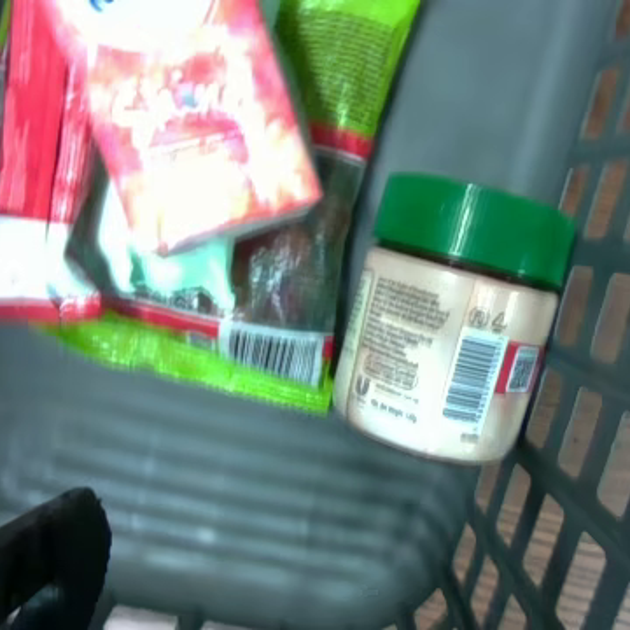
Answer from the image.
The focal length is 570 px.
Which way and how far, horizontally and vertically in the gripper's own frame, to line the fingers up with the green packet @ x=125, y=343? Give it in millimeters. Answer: left by 96 millimeters, down by 26 millimeters
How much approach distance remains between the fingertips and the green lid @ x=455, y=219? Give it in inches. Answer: 3 inches
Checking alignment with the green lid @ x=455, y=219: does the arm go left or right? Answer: right
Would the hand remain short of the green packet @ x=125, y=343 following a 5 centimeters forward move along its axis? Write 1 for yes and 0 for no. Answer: 1
